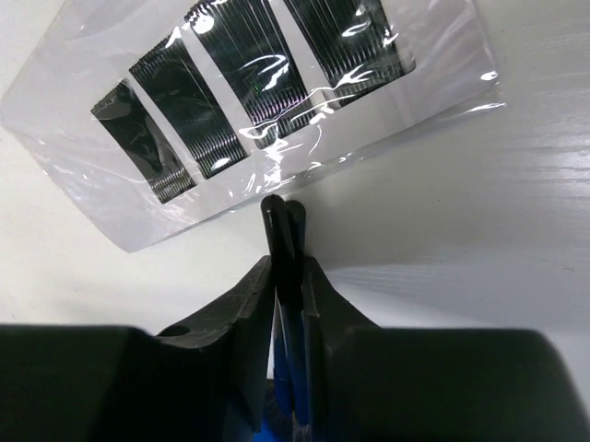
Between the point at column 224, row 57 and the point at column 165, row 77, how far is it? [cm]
2.4 centimeters

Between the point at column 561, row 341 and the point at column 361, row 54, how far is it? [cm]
12.3 centimeters

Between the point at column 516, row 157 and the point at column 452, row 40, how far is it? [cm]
3.6 centimeters

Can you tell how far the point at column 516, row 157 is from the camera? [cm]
9.7 centimeters

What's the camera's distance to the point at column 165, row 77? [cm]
11.7 centimeters

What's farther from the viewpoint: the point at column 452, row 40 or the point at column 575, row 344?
the point at column 575, row 344

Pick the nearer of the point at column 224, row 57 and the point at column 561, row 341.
the point at column 224, row 57

